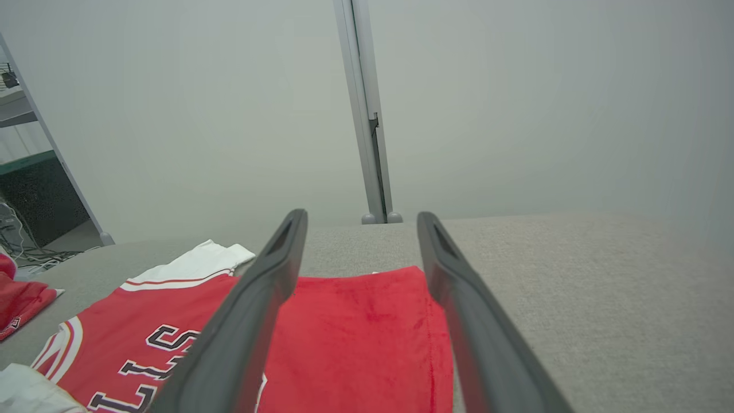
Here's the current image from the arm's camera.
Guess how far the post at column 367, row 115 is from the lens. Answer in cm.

66.9 centimeters

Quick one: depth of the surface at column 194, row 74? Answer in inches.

27.4 inches

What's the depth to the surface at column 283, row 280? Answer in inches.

3.2 inches

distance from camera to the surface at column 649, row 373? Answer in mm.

182 millimeters

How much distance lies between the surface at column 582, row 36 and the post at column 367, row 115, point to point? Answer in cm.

45.2 centimeters

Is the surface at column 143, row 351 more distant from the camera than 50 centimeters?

No

